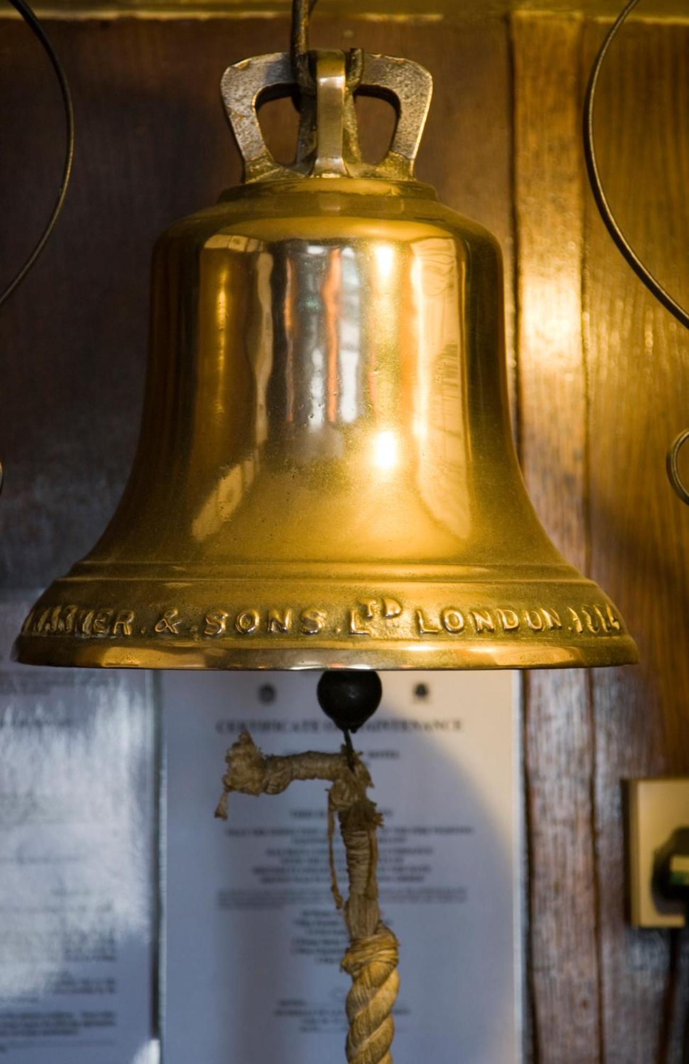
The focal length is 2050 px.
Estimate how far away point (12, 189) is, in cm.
142.1
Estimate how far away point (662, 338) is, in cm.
143.9
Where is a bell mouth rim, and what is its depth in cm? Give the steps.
Position in the image: (328, 655)
Endpoints: (13, 655), (638, 655)
Size in the image = 638 − 13 = 625 px
True size ≈ 28.5 cm
Distance = focal length × true size / size in the image = 2050 × 28.5 / 625 = 93.5 cm
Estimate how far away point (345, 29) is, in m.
1.422
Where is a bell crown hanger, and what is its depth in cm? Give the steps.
Position in the image: (329, 113)
Endpoints: (226, 113), (426, 113)
Size in the image = 426 − 226 = 200 px
True size ≈ 10.3 cm
Distance = focal length × true size / size in the image = 2050 × 10.3 / 200 = 105.6 cm
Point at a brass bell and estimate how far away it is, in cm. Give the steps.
Position in the image: (328, 430)
Endpoints: (319, 668), (336, 51)
Size in the image = √((336 − 319)² + (668 − 51)²) = 617 px
True size ≈ 30.4 cm
Distance = focal length × true size / size in the image = 2050 × 30.4 / 617 = 101.0 cm
